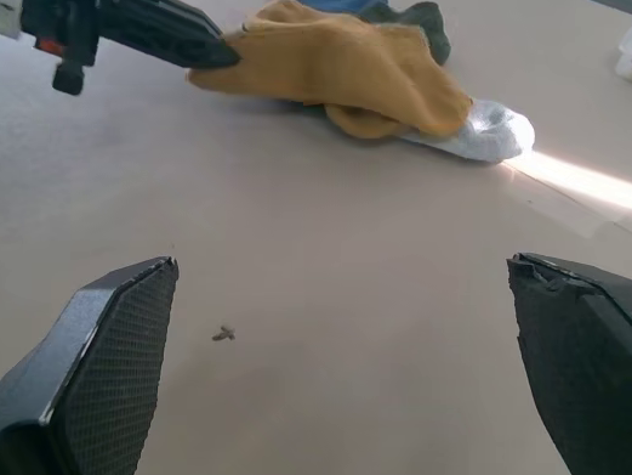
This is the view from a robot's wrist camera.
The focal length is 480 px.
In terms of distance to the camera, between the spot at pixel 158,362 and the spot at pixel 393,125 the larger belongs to the spot at pixel 393,125.
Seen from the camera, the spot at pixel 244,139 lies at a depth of 280 mm.
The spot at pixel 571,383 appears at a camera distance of 77 mm.
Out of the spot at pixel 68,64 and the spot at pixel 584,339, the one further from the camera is the spot at pixel 68,64.
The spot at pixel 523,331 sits 96 mm from the camera.
